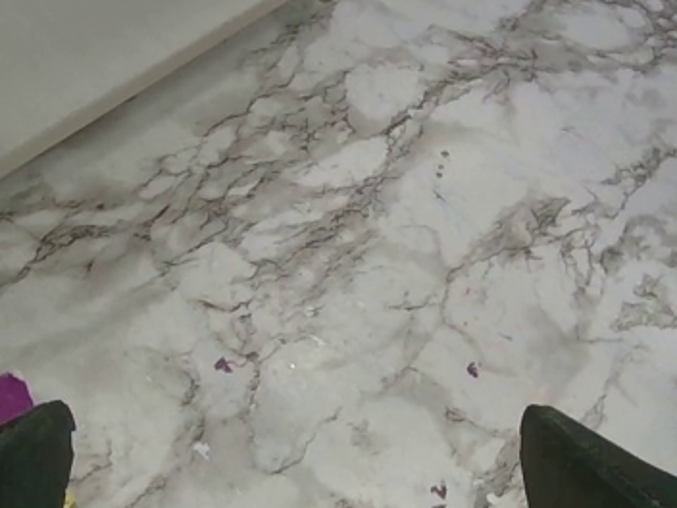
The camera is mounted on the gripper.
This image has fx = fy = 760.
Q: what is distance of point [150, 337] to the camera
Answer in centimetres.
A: 38.3 cm
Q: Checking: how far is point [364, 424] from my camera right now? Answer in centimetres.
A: 40.5 cm
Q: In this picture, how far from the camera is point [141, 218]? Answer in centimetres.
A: 41.3 cm
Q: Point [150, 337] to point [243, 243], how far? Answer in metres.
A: 0.080 m
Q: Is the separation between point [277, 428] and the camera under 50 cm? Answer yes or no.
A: Yes
